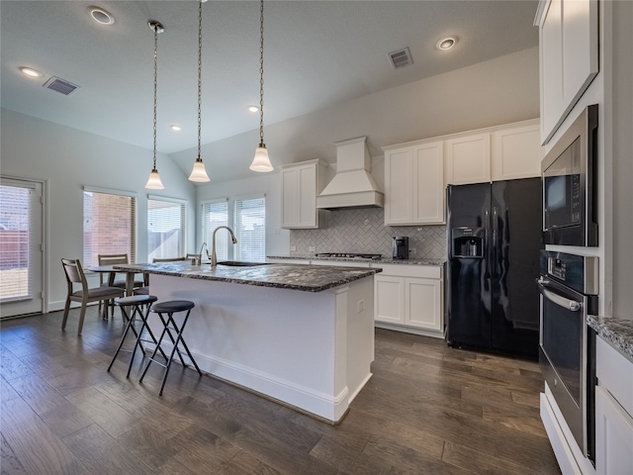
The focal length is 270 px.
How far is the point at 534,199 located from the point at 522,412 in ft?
6.08

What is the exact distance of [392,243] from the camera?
4180mm

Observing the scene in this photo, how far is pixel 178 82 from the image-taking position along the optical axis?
324cm

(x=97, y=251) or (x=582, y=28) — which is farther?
(x=97, y=251)

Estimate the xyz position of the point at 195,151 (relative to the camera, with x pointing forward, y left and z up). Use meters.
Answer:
(5.49, 2.45, 1.73)

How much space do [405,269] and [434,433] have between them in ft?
6.49

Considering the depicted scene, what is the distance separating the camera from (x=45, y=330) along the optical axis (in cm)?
348

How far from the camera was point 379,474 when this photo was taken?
134 cm

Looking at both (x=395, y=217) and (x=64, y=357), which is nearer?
(x=64, y=357)

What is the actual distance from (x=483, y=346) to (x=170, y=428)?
2.89 meters

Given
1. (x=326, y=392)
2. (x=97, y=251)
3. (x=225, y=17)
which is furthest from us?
(x=97, y=251)

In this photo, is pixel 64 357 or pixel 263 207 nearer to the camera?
pixel 64 357

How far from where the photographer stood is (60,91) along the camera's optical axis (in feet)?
11.4

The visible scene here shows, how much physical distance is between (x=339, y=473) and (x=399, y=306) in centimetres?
232

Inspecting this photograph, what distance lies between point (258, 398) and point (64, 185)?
4.86 meters

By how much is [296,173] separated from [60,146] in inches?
150

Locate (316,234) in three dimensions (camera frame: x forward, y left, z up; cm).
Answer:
(494, -1, 6)

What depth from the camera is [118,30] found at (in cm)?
245

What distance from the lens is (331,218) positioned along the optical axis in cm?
478

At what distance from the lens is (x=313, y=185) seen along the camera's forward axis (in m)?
4.50

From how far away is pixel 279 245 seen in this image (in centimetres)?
541

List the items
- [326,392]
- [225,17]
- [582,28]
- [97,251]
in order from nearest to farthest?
1. [582,28]
2. [326,392]
3. [225,17]
4. [97,251]

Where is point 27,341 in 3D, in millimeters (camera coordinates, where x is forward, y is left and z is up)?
(3072, 3275, -1181)
